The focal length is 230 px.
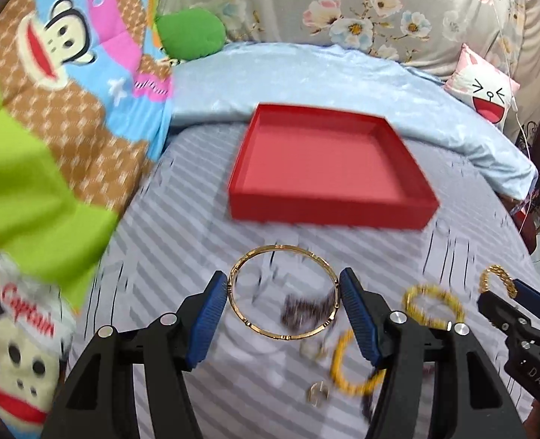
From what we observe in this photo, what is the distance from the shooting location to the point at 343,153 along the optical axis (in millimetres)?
360

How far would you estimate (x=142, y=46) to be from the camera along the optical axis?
1.332 ft

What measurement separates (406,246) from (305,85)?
0.45 metres

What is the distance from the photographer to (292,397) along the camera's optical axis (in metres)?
0.15

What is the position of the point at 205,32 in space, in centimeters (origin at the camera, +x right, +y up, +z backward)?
(-28.5, 78.7, -71.1)

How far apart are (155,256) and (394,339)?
237 millimetres

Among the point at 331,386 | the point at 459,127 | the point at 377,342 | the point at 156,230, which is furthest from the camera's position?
the point at 459,127

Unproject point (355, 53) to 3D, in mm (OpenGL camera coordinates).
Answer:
(390, 776, -824)

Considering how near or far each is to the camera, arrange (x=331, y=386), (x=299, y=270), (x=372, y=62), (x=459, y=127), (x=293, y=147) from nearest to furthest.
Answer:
(x=331, y=386) < (x=299, y=270) < (x=293, y=147) < (x=459, y=127) < (x=372, y=62)

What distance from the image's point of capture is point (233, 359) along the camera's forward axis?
16.8 centimetres

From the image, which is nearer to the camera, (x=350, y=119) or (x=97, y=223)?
(x=97, y=223)

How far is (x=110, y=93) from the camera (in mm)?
288

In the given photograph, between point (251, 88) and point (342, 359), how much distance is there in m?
0.52

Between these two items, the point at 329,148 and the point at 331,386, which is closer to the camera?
the point at 331,386

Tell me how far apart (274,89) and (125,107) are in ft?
1.06

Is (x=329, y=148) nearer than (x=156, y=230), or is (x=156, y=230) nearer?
(x=156, y=230)

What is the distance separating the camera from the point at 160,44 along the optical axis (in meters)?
0.58

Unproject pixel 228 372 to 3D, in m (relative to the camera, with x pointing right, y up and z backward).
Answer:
(-0.036, -0.128, -0.160)

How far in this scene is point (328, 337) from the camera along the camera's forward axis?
181mm

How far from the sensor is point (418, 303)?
0.19 metres

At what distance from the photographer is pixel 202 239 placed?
0.810 ft

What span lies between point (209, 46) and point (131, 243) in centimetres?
91.7

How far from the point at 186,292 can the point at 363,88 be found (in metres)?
0.62
